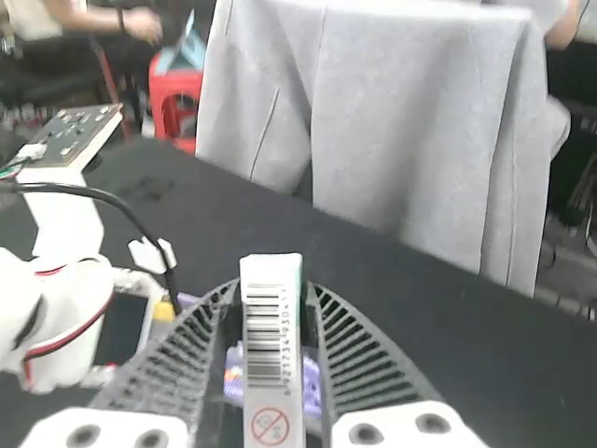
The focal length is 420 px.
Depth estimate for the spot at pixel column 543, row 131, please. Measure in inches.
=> Around 19.6 inches
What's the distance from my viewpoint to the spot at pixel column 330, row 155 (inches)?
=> Around 24.0 inches
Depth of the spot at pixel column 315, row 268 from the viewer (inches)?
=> Around 19.6 inches
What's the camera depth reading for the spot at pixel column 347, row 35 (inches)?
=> Around 20.6 inches
